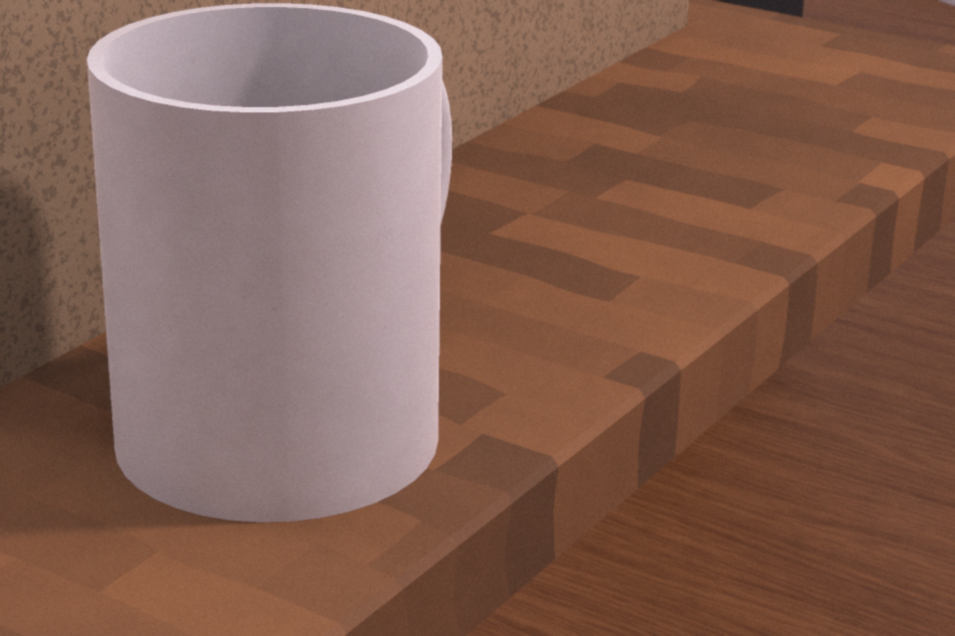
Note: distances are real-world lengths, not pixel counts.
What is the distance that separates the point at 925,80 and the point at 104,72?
1.299ft

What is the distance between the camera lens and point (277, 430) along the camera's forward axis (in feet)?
1.385

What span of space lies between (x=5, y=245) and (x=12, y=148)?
0.024 metres

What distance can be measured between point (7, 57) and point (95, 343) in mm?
86

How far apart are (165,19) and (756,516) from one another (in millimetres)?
1768

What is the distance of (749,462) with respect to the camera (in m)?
2.257

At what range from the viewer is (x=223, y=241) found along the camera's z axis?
403mm

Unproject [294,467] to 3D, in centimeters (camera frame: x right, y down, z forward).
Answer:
(-4.0, 3.3, 42.7)

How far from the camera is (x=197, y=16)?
0.452 metres

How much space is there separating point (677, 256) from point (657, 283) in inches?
0.82

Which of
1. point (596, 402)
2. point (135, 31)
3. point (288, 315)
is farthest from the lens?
point (596, 402)

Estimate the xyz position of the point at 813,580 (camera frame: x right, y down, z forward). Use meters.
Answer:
(0.352, 0.276, 2.033)

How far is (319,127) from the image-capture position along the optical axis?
395mm

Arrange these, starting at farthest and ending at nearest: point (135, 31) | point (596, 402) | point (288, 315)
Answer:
point (596, 402)
point (135, 31)
point (288, 315)

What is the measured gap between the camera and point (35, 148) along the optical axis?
47.7 cm

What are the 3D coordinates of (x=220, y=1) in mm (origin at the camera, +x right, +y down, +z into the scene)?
(-69, -85, 524)

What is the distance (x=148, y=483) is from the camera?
1.443 ft

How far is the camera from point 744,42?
0.759 metres

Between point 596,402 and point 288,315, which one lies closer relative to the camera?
point 288,315

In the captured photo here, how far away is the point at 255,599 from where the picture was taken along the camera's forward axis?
15.91 inches

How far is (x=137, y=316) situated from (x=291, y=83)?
76 mm

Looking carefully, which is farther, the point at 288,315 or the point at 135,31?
the point at 135,31

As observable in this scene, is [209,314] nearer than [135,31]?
Yes
